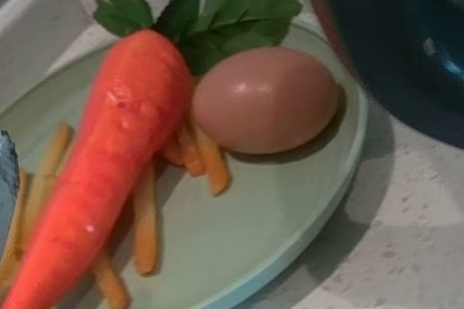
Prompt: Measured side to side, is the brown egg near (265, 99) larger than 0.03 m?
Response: yep

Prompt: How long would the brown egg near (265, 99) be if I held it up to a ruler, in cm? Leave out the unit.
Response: 6.3

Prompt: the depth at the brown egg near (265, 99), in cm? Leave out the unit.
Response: 26.5

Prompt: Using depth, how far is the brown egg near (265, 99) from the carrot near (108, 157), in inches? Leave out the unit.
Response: 2.7

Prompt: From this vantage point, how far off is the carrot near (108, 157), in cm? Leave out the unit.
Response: 26.5

